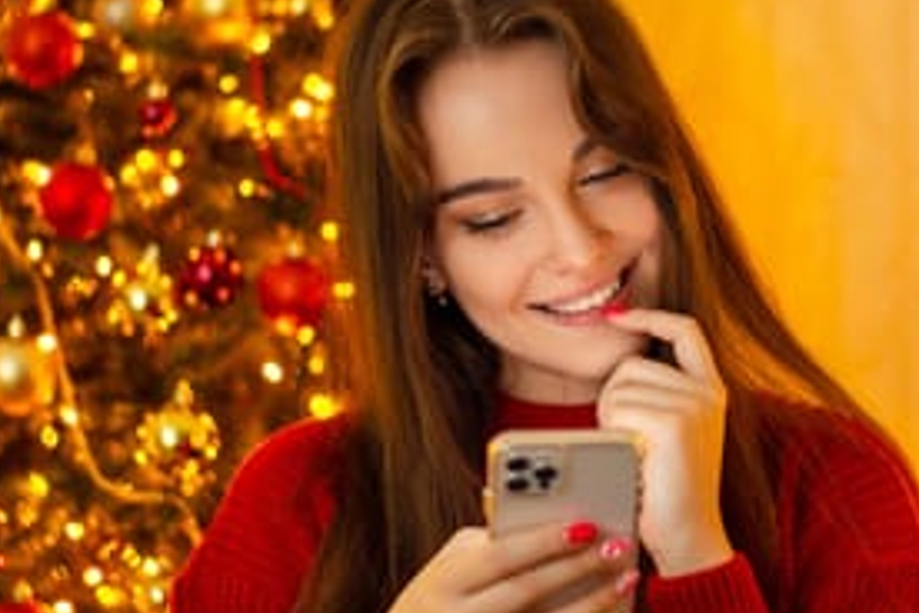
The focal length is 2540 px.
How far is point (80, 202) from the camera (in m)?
2.859
